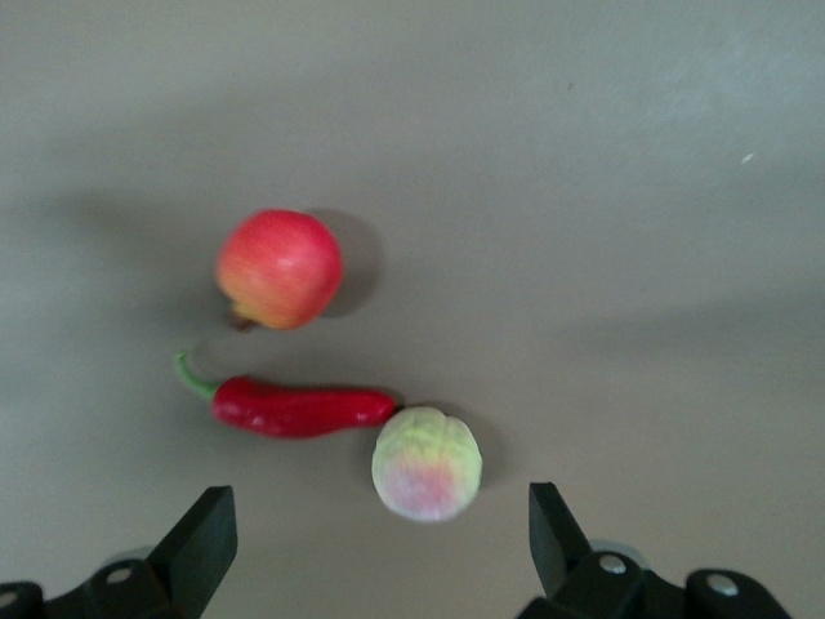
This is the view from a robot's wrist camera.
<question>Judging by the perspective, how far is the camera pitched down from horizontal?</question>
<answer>around 75°</answer>
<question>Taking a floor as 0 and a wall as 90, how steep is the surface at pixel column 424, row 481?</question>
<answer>around 9°</answer>
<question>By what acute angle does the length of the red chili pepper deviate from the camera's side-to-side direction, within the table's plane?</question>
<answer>around 7°</answer>
